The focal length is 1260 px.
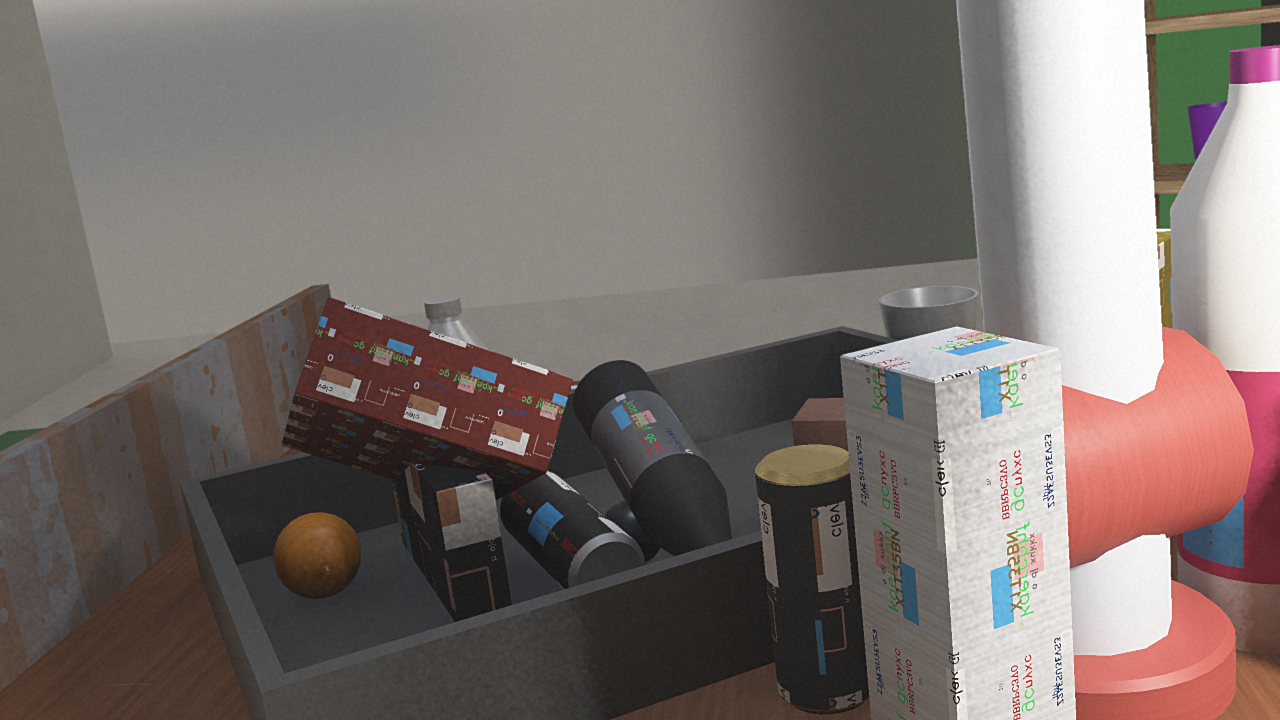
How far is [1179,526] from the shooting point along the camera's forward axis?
2.022 feet

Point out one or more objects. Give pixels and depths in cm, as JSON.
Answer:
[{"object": "bottle", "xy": [652, 459], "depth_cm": 82.3}, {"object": "can", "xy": [813, 578], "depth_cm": 64.0}]

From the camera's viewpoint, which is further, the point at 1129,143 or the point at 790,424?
the point at 790,424

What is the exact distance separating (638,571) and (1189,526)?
0.920ft

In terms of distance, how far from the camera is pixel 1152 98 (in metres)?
2.024

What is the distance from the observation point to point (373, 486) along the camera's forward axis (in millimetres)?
1008

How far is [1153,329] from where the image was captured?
0.595 m

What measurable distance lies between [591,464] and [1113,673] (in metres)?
0.558

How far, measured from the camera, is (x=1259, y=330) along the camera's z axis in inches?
24.71

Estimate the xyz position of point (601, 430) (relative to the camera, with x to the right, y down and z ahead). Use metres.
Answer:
(-0.027, 0.049, 0.871)

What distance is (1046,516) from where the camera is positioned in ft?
1.765

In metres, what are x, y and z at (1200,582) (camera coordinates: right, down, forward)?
(0.304, 0.121, 0.685)

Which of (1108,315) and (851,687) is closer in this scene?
(1108,315)

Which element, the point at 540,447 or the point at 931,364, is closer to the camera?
the point at 931,364

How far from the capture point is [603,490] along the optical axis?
1.037 meters

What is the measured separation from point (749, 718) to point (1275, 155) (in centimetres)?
38.8

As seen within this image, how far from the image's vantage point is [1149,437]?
586 mm

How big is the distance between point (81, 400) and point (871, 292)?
116.89 inches
